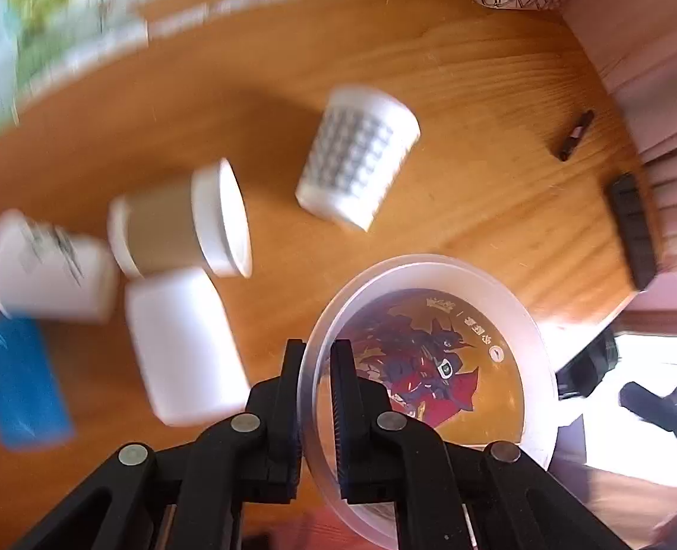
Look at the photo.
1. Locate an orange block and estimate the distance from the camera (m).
I don't see any orange block in this image.
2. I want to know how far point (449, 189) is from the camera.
about 0.305 meters
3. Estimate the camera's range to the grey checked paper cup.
about 0.226 meters
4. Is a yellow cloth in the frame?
no
